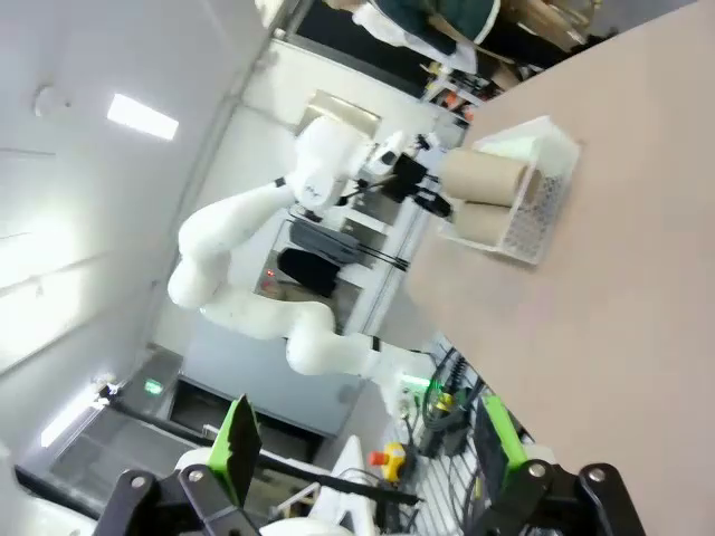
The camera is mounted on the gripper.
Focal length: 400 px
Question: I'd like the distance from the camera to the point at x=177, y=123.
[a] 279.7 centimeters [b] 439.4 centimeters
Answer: a

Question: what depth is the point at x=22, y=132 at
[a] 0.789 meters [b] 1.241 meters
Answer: b

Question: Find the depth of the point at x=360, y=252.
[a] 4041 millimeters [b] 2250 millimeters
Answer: a

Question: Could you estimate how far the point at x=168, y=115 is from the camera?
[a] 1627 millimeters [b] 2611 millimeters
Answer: b

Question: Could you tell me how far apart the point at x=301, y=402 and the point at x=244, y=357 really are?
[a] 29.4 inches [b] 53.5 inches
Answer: a

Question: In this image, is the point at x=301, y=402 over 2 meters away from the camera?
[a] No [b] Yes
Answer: b

